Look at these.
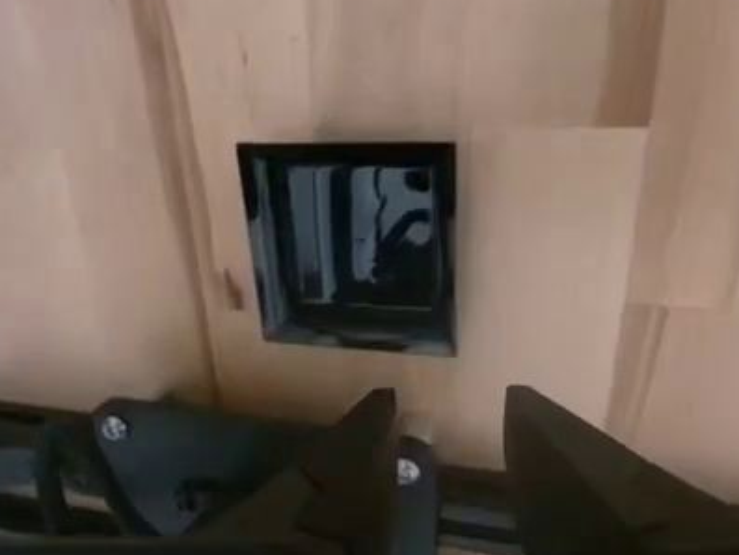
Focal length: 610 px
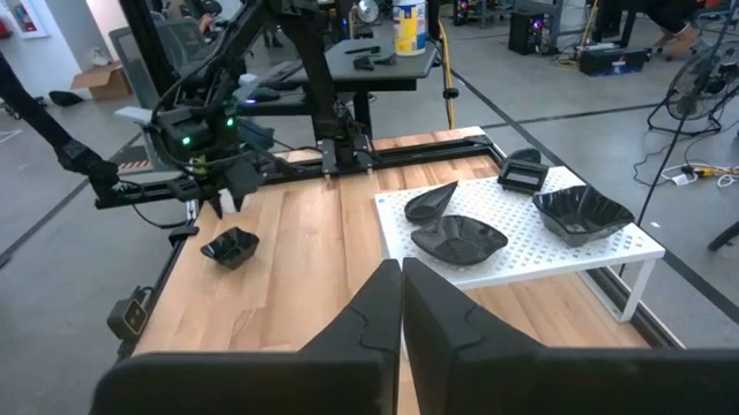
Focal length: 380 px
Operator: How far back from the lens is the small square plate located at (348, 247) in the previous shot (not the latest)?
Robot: 17.2 cm
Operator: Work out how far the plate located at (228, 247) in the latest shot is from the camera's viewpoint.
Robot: 68.6 cm
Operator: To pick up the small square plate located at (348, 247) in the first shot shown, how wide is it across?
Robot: 5.9 cm
